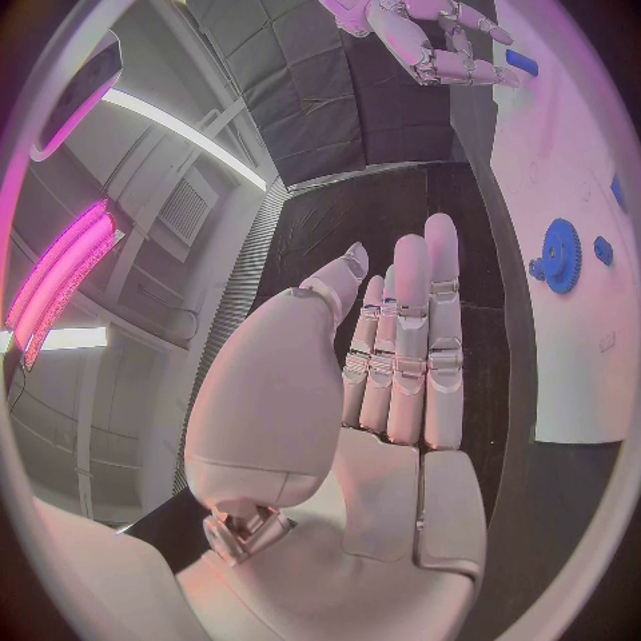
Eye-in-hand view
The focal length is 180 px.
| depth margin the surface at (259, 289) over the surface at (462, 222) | 0.5 meters |
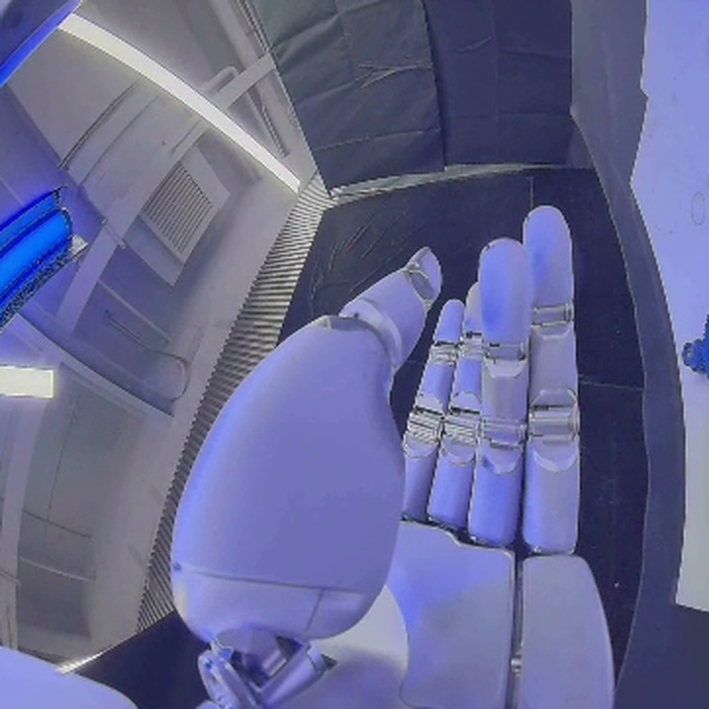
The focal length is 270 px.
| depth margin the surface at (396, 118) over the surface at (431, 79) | 0.2 meters |
